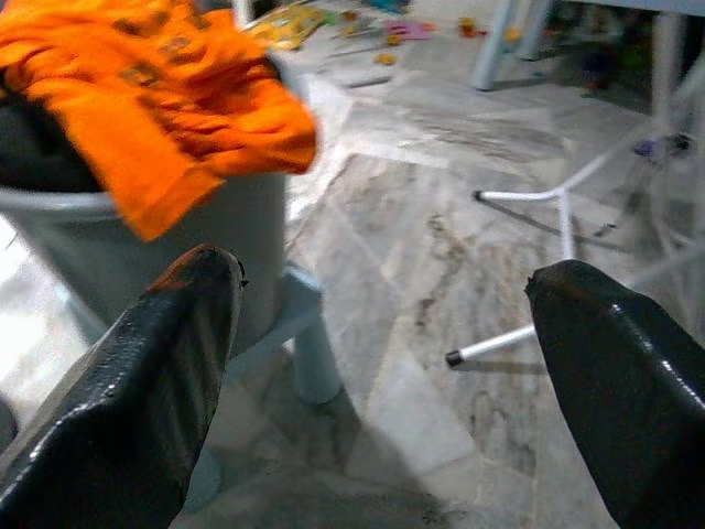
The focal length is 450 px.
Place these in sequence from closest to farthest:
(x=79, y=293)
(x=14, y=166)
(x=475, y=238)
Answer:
(x=14, y=166)
(x=79, y=293)
(x=475, y=238)

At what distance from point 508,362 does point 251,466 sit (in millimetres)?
525

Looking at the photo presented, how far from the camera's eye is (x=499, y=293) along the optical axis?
1.008m

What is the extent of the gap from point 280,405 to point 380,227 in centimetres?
51.3

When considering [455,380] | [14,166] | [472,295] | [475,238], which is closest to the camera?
[14,166]

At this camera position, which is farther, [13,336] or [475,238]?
[475,238]

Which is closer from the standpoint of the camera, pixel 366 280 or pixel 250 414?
pixel 250 414

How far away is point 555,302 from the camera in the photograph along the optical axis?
3.51 inches

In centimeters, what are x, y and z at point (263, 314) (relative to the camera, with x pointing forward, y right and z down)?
(54.8, -10.9, 6.6)

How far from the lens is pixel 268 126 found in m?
0.344

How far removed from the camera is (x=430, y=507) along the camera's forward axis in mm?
715

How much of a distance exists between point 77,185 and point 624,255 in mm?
1185

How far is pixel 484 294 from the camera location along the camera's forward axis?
1.004 m

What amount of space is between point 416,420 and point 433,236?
48.2cm

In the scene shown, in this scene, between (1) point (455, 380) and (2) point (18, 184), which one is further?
(1) point (455, 380)

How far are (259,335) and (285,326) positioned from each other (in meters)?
0.046

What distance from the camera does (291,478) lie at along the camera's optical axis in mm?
756

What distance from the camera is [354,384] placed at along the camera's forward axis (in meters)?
0.853

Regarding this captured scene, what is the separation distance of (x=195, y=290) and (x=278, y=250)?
435mm

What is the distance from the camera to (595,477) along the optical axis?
76mm

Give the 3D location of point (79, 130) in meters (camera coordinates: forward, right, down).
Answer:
(0.285, -0.176, -0.084)

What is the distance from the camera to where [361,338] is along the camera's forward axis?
3.004 feet

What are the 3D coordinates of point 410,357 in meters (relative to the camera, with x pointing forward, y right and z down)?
(0.893, 0.115, 0.194)
